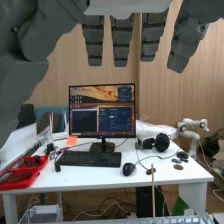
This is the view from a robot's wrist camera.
Prompt: For the point at (39, 117) and the monitor seen at (102, 110), which is farther from the camera?
A) the point at (39, 117)
B) the monitor seen at (102, 110)
Response: A) the point at (39, 117)

Prompt: The point at (203, 54) is it farther from camera than the point at (133, 93)?
A) Yes
B) No
Response: A) Yes

Prompt: What is the distance between the point at (120, 71) and the monitor seen at (102, 110), measured point to point?
A) 2.69 meters
B) 0.71 meters
C) 1.72 meters
D) 1.10 meters
Response: C) 1.72 meters

Prompt: Give me the range from the camera to the point at (120, 71).
A) 1.53 meters
B) 2.67 meters
Response: B) 2.67 meters

Prompt: The point at (170, 15) — depth?
A) 2.41 meters
B) 1.28 meters
C) 0.68 meters
D) 0.36 meters
Response: A) 2.41 meters

